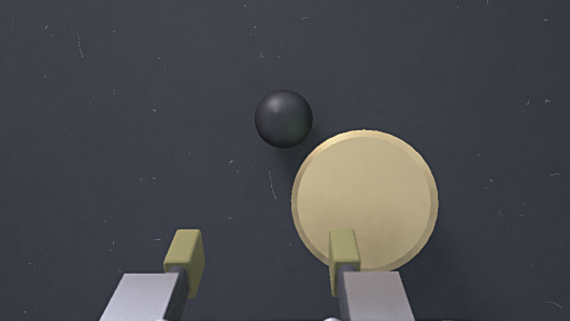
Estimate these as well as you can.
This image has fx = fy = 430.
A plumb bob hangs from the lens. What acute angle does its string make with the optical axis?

approx. 14°

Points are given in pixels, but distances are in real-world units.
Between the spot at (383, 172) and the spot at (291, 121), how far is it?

approx. 10.2 cm

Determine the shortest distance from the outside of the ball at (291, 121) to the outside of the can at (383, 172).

approx. 2.7 cm

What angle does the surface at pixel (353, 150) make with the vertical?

approx. 90°

